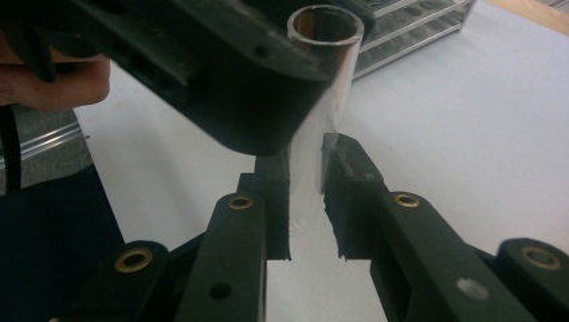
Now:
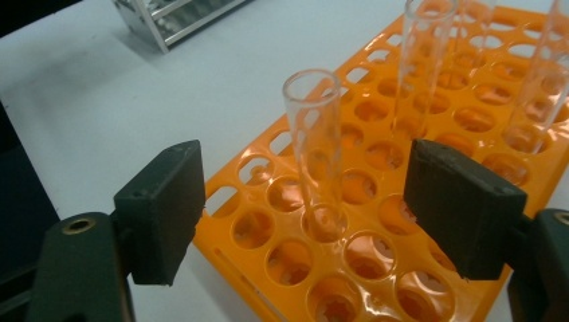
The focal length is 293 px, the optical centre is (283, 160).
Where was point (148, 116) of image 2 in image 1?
hidden
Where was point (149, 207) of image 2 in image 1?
on the gripper
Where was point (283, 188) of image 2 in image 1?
out of view
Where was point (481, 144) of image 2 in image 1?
out of view
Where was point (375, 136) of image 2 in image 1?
out of view
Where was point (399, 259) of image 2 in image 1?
out of view
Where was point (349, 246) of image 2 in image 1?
out of view
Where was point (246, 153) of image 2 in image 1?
out of view
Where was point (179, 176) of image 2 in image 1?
on the gripper
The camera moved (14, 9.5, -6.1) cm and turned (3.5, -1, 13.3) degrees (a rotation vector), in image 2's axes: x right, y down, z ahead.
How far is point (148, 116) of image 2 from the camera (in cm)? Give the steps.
Match in image 1: hidden, so can't triangulate
Depth ~ 26.9 cm
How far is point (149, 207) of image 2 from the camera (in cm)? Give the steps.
Match in image 1: it moves with the camera, so can't triangulate
Depth ~ 6.7 cm
